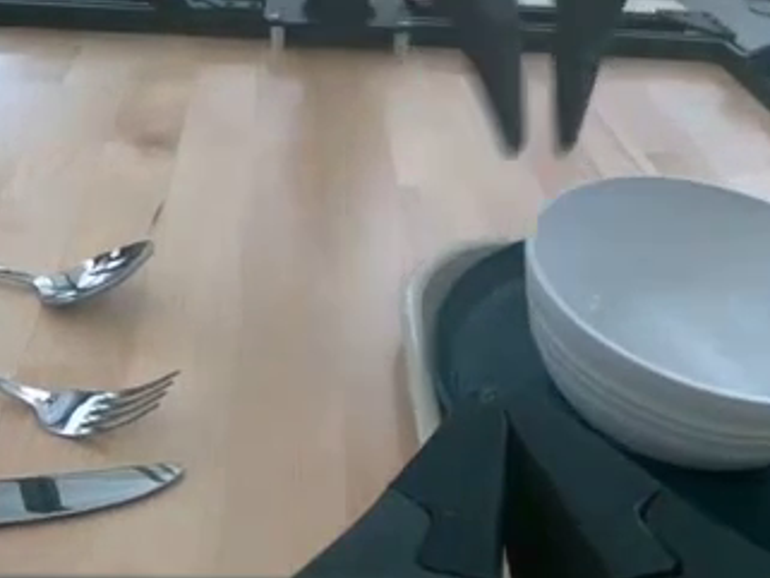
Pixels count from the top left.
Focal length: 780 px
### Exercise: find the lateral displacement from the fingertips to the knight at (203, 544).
This image doesn't seem to have a knight in it.

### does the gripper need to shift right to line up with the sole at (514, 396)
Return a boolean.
I'd need a view that shows the sole, and this one doesn't.

